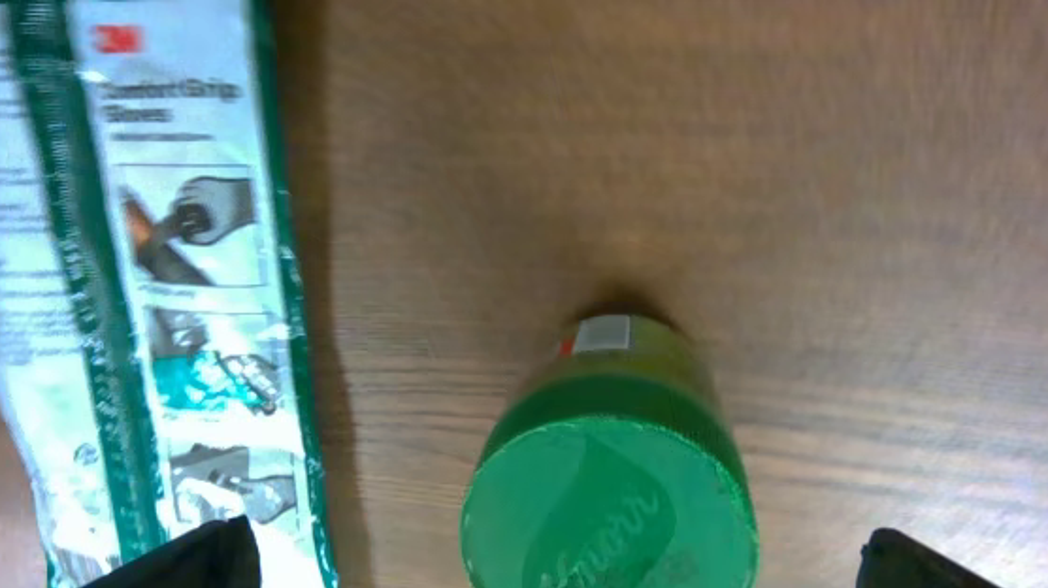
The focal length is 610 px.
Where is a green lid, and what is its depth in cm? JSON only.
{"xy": [609, 534], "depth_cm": 13.1}
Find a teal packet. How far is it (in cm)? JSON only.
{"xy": [119, 223], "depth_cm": 20.6}
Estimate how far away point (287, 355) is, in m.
0.211
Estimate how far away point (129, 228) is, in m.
0.206
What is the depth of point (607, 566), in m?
0.133
